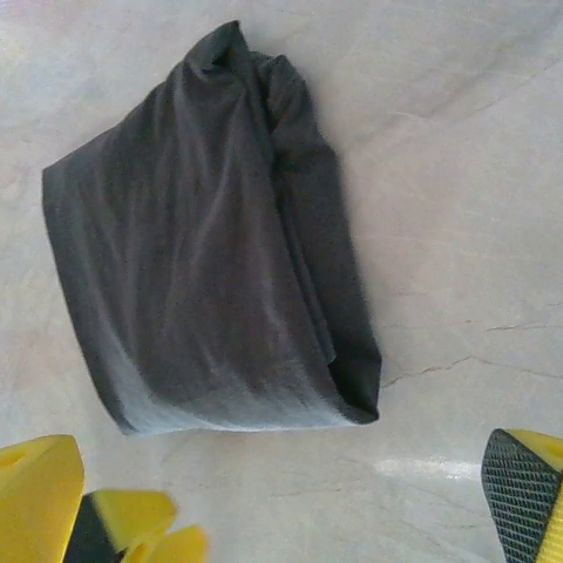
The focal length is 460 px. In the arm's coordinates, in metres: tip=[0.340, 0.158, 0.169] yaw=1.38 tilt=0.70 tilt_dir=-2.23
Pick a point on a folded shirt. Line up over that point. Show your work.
Folded shirt: at (198, 270)
Where the gripper would land: (479, 312)
Gap right in the image ≈ -0.139 m
Gap up in the image ≈ 0.016 m
Image right, in the arm's axes = (cos(yaw), sin(yaw)) = (cos(1.38), sin(1.38)) = (0.190, 0.982)
Image up, in the arm's axes = (-sin(yaw), cos(yaw)) = (-0.982, 0.190)
Move = gap right × image right + gap up × image up = -0.139 × (0.190, 0.982) + 0.016 × (-0.982, 0.190) = (-0.042, -0.133) m
New position = tip + move = (0.340, 0.158) + (-0.042, -0.133) = (0.298, 0.025) m
Distance to move = √((-0.042)² + (-0.133)²) = 0.139 m
Lined up to begin with (within 0.02 m)? 0.139 ≥ 0.02, so no
